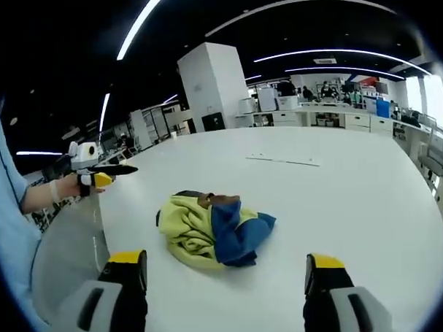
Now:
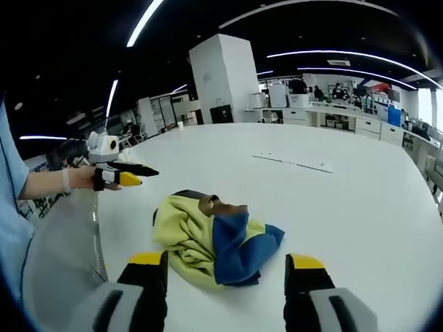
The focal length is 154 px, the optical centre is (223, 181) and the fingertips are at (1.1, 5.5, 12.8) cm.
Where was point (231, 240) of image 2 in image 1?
[227, 223]
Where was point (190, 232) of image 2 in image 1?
[192, 223]
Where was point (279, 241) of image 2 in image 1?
[272, 226]
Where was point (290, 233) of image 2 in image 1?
[281, 220]
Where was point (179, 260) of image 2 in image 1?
[183, 249]
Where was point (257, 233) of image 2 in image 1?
[250, 218]
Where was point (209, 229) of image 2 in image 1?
[208, 218]
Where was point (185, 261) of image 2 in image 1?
[189, 249]
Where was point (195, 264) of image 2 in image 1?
[198, 251]
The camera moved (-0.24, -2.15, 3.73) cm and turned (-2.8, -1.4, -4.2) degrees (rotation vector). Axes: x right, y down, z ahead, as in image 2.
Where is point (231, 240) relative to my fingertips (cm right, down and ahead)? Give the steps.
In image 1: (227, 223)
Lens distortion: small
Without the rotation = (227, 223) rotated by (2.8, 1.4, 4.2) degrees = (228, 215)
Parallax in y = 215 - 240 = -25 px
Pixels from centre = 215 - 181 = 34 px
Depth = (focal length × move down - pixels from centre × move ahead) / parallax = (154 × (-2.15) - 34 × 3.73) / (-25) = (-331.1 - 126.82) / (-25) = -457.92 / (-25) = 18.3 cm
Right of the camera ≈ 0.9 cm
Down from the camera ≈ 7.3 cm
Offset = (right, down, depth) - fingertips = (0.9, 7.3, 18.3) - (1.1, 5.5, 12.8) = (-0.2, 1.8, 5.5) cm
If I closed now, would that point be between the fingertips? no
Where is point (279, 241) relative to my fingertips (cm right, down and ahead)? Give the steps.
In image 1: (272, 226)
Lens distortion: too large to triangulate
Estimated depth ≈ 22.1 cm
Right of the camera ≈ 8.9 cm
Down from the camera ≈ 9.6 cm
Offset = (right, down, depth) - fingertips = (8.9, 9.6, 22.1) - (1.1, 5.5, 12.8) = (7.8, 4.1, 9.3) cm
If I closed now, would that point be between the fingertips? no
